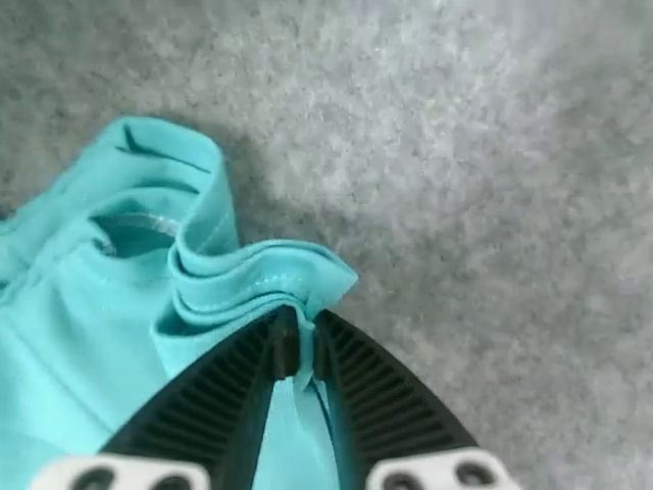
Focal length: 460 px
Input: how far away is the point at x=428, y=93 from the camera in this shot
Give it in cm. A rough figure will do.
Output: approx. 13 cm
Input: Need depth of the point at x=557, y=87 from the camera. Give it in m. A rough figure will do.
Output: approx. 0.13 m
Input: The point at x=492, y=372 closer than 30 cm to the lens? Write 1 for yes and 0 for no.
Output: 1
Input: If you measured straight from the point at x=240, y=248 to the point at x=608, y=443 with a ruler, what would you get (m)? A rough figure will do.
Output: approx. 0.16 m
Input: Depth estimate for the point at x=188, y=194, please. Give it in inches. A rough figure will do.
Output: approx. 5 in
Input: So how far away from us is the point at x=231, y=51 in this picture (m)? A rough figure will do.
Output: approx. 0.12 m
